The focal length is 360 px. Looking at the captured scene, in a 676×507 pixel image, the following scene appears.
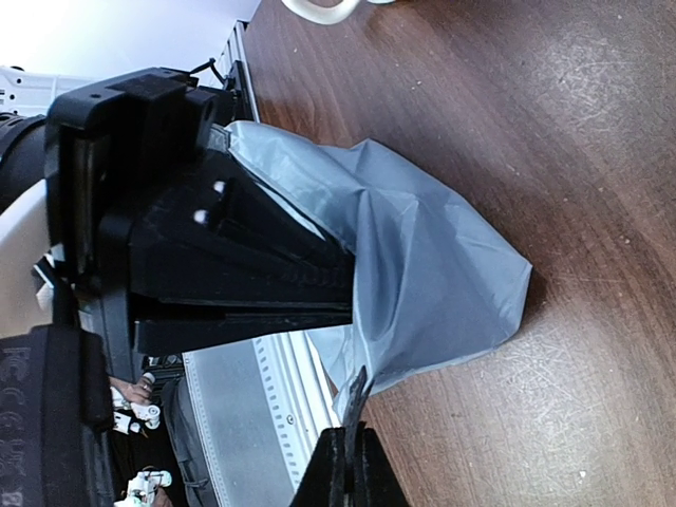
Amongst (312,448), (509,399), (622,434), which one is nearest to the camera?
(622,434)

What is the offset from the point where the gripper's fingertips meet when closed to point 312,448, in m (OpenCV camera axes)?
(-0.032, 0.135, 0.217)

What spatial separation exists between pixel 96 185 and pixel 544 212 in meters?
0.175

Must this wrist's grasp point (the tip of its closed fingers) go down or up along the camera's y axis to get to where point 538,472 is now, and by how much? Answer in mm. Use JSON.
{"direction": "down", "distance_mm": 60}

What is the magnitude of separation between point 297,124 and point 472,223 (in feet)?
0.779

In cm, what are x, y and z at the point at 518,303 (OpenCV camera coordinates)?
(7.8, 2.3, 14.6)

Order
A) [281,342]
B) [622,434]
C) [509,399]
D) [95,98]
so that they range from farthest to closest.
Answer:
[281,342] > [509,399] > [622,434] > [95,98]

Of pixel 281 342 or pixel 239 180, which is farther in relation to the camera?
pixel 281 342

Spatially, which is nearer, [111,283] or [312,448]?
[111,283]

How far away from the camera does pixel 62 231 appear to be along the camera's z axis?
74 millimetres

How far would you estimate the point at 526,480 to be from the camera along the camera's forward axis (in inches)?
5.77

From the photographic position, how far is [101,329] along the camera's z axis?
3.59 inches

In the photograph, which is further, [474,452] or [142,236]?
[474,452]

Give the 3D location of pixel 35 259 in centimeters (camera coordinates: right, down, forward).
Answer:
(-7.8, 0.2, 6.8)

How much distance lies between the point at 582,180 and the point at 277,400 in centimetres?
34.9

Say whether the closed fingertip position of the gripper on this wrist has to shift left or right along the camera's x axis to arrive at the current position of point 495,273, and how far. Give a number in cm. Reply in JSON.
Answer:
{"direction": "right", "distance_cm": 6.6}

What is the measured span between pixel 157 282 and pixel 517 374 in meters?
0.165

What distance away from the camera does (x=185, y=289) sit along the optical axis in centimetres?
9.0

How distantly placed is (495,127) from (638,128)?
77 mm

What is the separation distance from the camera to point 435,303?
0.119 m

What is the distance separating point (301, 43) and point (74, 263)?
345 millimetres

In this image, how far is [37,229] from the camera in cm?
6.7

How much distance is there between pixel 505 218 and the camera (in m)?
0.169

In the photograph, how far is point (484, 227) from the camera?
0.159m

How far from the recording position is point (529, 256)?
158 millimetres

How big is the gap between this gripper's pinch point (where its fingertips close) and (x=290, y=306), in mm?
46

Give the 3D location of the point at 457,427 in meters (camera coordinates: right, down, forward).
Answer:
(0.067, 0.103, 0.186)
